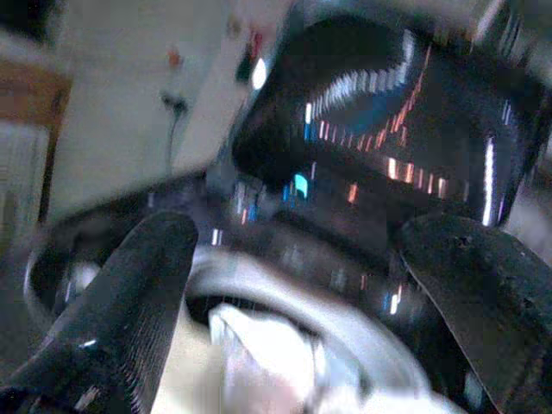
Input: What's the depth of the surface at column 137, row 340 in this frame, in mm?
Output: 62 mm
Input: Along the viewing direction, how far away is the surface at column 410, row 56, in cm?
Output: 53.7 cm
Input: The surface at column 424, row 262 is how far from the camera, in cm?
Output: 9.0 cm
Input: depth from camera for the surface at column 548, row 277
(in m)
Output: 0.063 m
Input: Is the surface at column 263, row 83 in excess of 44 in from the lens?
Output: no
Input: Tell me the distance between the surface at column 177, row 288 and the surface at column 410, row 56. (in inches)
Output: 22.2 in
